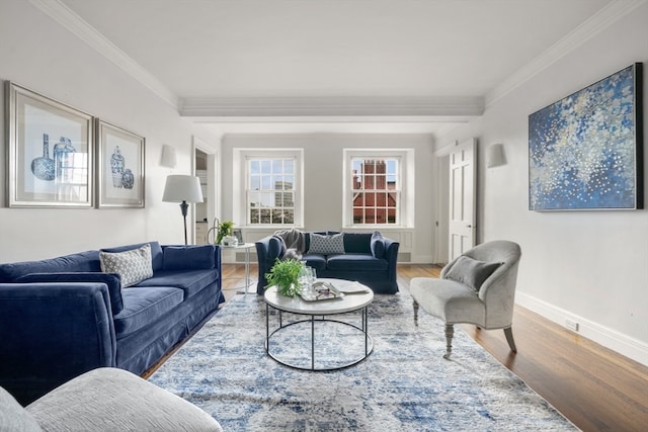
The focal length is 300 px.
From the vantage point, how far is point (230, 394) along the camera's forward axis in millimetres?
1755

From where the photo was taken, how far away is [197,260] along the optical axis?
320cm

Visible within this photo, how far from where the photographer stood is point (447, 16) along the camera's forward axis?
8.00 feet

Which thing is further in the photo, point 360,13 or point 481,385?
point 360,13

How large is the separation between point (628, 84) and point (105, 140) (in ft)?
14.1

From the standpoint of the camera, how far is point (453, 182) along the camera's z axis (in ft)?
16.7

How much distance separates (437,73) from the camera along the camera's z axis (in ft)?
11.3

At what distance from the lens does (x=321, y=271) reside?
3.87 metres

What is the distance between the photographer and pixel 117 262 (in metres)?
2.44

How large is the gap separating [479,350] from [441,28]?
2.66 meters

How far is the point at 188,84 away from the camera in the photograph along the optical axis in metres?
3.78

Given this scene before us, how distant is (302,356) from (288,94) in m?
3.26

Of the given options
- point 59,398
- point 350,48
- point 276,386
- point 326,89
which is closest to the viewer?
point 59,398

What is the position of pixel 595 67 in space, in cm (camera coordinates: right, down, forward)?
(226, -124, 252)

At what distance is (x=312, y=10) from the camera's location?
237 cm

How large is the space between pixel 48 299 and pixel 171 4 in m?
2.19

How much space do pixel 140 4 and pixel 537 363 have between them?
3965 millimetres

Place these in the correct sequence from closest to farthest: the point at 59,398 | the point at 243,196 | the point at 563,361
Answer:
the point at 59,398 < the point at 563,361 < the point at 243,196

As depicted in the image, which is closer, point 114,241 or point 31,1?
point 31,1

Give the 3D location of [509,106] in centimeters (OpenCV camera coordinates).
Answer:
(222, -131, 362)

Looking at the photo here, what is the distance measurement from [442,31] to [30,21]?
3.14 metres

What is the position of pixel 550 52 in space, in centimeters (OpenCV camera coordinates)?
(219, -159, 293)

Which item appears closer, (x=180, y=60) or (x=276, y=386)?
(x=276, y=386)
